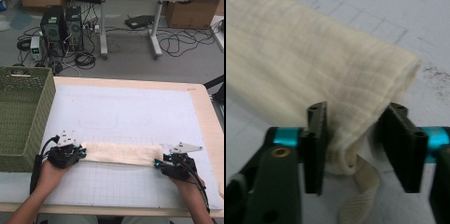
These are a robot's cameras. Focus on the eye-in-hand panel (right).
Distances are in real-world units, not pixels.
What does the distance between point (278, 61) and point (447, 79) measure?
0.342 feet

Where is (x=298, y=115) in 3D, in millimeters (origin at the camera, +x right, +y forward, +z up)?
(-20, 100, -2)

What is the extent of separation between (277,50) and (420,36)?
3.95 inches

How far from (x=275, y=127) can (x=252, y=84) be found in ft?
0.15

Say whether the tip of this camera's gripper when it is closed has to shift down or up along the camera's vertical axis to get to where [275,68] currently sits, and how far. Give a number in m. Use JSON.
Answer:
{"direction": "up", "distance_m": 0.031}

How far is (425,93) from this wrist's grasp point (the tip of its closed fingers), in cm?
5.1

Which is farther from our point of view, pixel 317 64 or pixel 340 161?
pixel 317 64

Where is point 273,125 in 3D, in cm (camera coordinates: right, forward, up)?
(-3.3, 10.3, -0.7)

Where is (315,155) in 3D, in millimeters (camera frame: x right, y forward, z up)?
(-8, 69, -15)

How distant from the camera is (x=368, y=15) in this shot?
15.9 cm

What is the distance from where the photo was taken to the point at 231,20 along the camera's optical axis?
0.463ft

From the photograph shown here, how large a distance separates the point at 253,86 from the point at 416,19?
0.13 metres

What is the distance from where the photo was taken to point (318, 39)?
0.11 metres

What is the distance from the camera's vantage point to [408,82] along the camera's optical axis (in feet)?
0.41

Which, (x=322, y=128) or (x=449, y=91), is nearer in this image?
(x=322, y=128)

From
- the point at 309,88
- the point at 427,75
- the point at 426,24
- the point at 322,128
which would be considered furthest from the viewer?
the point at 426,24

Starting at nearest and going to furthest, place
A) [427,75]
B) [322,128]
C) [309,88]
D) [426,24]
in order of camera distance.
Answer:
[322,128], [309,88], [427,75], [426,24]

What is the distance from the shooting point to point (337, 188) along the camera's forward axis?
10.0cm

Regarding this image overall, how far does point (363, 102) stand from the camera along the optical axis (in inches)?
3.44

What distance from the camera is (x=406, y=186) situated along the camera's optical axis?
7.3 cm

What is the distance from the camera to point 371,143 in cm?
9.4

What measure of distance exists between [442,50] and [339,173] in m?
0.11

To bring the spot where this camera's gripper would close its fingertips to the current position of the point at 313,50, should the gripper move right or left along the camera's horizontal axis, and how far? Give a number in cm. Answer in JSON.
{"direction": "left", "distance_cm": 2.0}

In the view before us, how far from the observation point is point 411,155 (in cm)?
7.0

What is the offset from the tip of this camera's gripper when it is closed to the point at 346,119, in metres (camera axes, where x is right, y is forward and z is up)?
(-0.003, -0.023, 0.003)

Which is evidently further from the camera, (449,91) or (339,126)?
(449,91)
